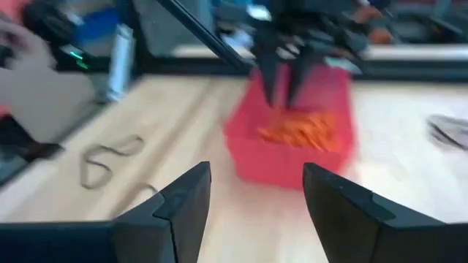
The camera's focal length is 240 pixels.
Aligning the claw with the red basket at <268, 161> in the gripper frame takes 2.2 cm right and 5.4 cm down.
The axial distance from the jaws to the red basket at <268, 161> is 11.5 cm.
